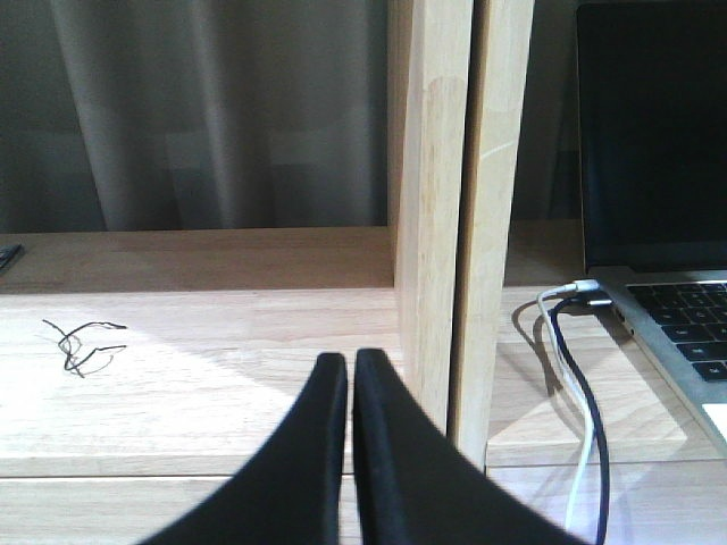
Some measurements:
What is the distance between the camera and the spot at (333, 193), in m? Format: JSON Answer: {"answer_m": 0.647}
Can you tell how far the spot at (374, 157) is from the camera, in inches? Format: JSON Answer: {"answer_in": 24.7}
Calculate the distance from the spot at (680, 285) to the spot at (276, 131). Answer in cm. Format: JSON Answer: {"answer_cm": 41.1}
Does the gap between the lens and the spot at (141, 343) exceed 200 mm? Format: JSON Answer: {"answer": true}
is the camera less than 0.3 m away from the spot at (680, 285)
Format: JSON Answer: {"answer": false}
